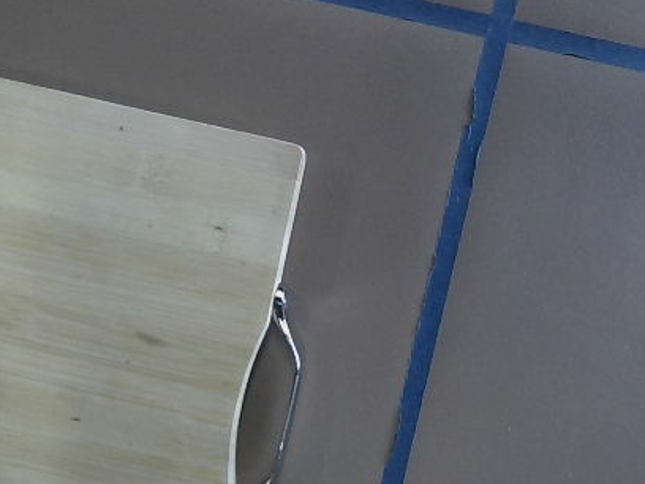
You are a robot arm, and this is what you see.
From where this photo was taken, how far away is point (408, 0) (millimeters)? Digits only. 337
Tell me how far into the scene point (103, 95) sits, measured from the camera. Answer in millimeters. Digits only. 346
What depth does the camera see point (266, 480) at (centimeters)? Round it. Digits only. 34
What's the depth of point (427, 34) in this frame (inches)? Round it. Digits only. 13
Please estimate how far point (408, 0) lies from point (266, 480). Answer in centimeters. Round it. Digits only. 23
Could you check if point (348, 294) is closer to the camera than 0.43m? Yes.
